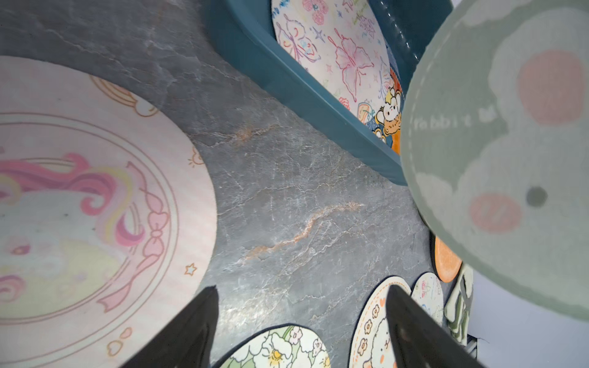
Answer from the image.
> To get my fingers lined up with the white flower-drawn coaster at (371, 353), which way and how far do I move sideways? No need to be exact. Tell me briefly.
About 0.11 meters to the right.
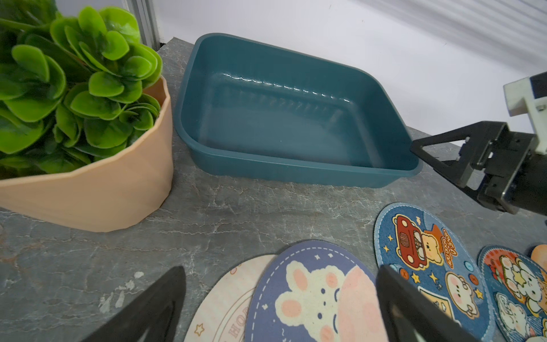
> To get my fingers lined up with the teal storage box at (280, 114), which way and how far do I move sideways? No need to be exact. Tell me briefly.
About 0.01 meters to the right.
